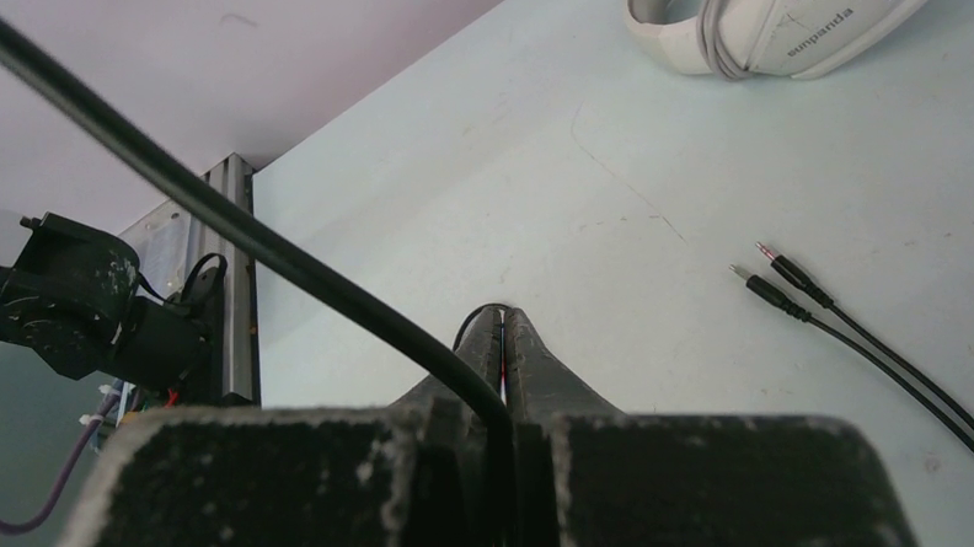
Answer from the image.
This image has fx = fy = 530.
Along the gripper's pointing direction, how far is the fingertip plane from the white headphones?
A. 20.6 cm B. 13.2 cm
A. 20.6 cm
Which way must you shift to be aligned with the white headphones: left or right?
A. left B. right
B. right
